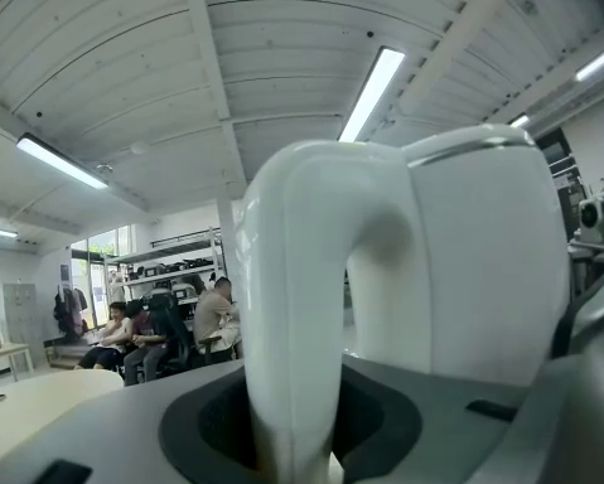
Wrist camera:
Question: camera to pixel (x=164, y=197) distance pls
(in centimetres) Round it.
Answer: It's 274 cm away.

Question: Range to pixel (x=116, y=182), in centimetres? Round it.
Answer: It's roughly 190 cm from the lens.

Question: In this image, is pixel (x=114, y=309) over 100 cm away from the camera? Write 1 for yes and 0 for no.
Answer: 1

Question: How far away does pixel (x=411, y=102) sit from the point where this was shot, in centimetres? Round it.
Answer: Approximately 177 cm.

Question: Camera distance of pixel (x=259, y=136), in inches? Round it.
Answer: 85 in or so.

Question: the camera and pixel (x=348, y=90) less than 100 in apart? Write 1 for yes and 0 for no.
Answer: 1

